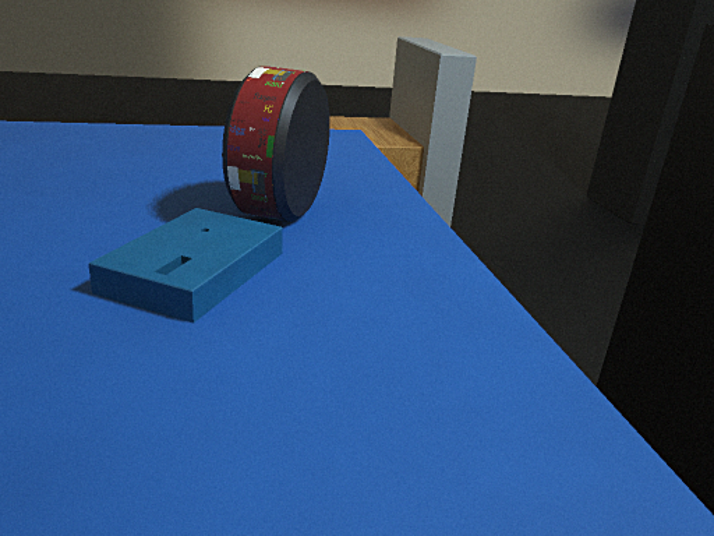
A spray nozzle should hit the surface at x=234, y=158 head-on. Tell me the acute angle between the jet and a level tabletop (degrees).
2 degrees
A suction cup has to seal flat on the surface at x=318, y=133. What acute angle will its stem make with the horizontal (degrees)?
0 degrees
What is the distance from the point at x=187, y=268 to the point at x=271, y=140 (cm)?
8.5 cm
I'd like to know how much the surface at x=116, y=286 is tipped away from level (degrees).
90 degrees
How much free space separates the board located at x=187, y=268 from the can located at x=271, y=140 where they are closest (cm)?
1.4 cm
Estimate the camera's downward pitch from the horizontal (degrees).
26 degrees
